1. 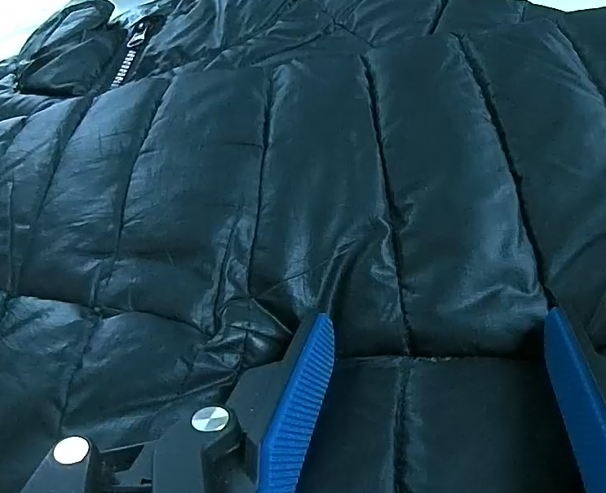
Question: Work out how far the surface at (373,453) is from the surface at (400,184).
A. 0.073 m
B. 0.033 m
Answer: A

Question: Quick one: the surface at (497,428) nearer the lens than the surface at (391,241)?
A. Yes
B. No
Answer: A

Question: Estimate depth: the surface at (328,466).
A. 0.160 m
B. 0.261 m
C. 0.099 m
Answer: C

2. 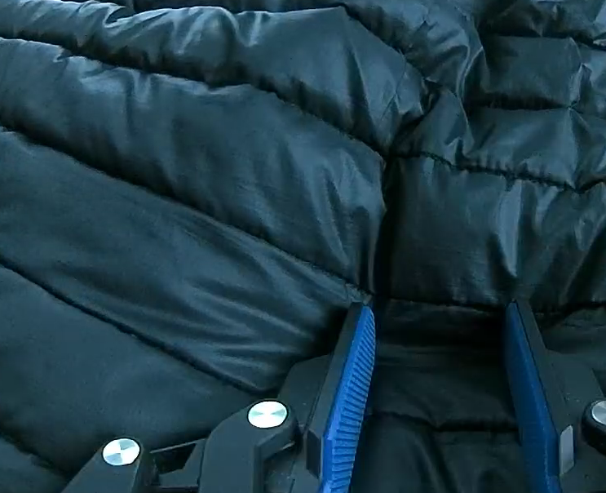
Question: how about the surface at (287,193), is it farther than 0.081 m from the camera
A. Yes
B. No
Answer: A

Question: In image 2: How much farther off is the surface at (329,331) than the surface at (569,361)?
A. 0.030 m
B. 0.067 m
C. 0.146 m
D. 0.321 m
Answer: A

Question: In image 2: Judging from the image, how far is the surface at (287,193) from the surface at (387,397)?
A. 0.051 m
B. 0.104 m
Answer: A

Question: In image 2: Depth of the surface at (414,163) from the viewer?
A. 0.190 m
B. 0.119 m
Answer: B

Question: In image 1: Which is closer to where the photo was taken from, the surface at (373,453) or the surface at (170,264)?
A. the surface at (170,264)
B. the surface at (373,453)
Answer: B

